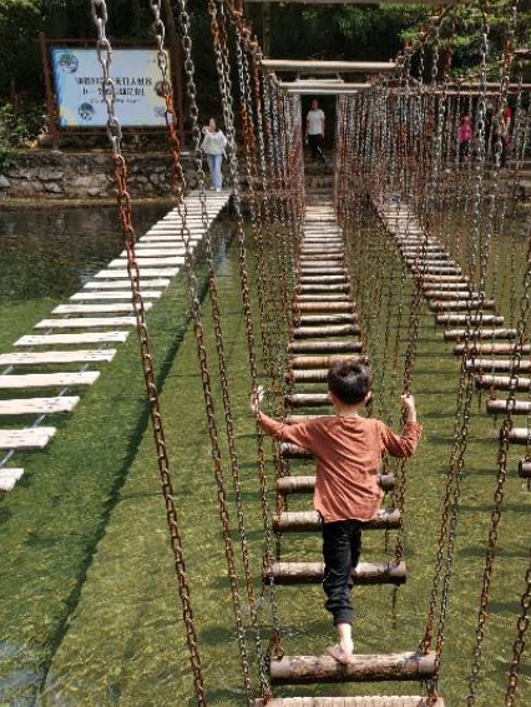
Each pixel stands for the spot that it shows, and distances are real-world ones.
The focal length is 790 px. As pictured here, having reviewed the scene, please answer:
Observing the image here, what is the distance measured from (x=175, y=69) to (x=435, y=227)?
8180 mm

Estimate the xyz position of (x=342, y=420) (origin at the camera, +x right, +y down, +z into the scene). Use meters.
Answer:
(0.28, 0.25, 2.90)

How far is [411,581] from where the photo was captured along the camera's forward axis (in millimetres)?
4085

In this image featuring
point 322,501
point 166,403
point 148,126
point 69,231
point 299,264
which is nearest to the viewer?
point 322,501

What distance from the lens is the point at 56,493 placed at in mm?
5320

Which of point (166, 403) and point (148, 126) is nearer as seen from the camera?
point (166, 403)

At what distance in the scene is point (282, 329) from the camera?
27.1 ft

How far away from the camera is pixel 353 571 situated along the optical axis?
3.17 metres

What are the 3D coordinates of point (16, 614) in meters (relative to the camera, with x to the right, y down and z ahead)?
(-1.26, 1.33, 4.00)

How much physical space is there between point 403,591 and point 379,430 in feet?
4.71

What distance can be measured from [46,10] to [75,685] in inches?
801

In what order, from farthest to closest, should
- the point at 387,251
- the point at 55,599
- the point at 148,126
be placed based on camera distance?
the point at 148,126, the point at 387,251, the point at 55,599

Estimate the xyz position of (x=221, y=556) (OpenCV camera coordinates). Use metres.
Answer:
(-0.25, 1.16, 4.45)

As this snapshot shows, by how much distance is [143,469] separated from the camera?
561 centimetres

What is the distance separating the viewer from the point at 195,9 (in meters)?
21.5

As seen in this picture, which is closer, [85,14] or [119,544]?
[119,544]

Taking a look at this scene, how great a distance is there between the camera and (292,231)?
1088 cm

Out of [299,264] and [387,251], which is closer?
[299,264]

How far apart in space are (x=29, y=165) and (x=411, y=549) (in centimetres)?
1613

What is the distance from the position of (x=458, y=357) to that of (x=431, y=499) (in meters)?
2.81

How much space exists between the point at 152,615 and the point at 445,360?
465 cm

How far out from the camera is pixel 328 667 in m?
2.75

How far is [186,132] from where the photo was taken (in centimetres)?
1992
